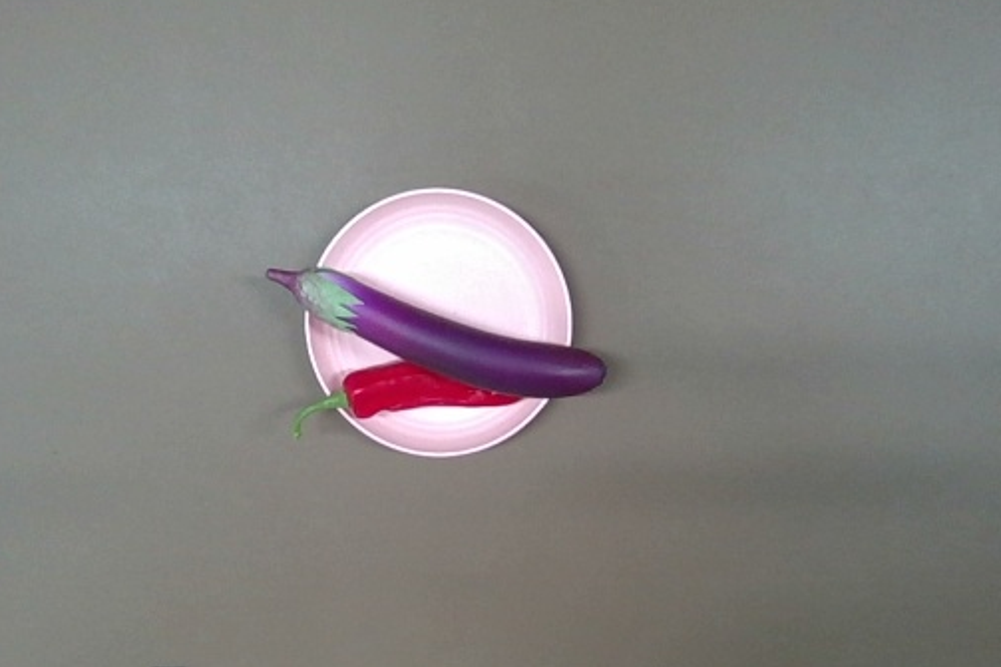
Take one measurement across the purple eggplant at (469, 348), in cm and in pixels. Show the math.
Physical size ≈ 22.3 cm
Endpoints: (292, 292), (591, 388)
Apparent size = sqrt((591 - 292)^2 + (388 - 292)^2) = 314 px
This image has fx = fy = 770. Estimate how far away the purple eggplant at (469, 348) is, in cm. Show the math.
Depth = focal length * physical size / apparent size = 770 * 22.3 / 314 = 54.7 cm
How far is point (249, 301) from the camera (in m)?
0.60
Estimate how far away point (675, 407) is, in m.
0.61
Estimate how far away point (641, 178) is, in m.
0.57
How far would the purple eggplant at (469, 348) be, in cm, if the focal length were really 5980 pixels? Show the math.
Depth = focal length * physical size / apparent size = 5980 * 22.3 / 314 = 424.7 cm
